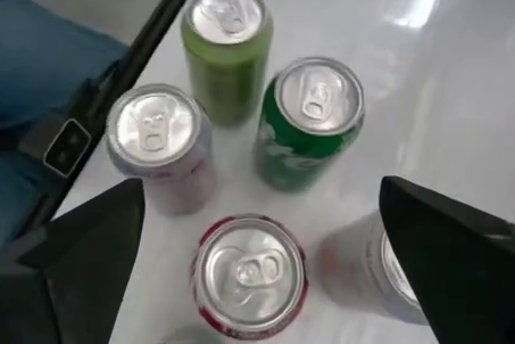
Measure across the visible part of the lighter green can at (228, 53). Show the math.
Real size ≈ 5.9 cm
Edges: (183, 45), (266, 60)
Apparent size = sqrt((266 - 183)^2 + (60 - 45)^2) = 84 px
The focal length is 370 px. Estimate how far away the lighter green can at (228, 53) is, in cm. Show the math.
Depth = focal length * real size / apparent size = 370 * 5.9 / 84 = 26.0 cm
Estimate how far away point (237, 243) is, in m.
0.194
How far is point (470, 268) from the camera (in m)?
0.072
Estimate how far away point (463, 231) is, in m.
0.073
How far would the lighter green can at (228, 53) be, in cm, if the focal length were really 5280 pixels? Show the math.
Depth = focal length * real size / apparent size = 5280 * 5.9 / 84 = 370.9 cm
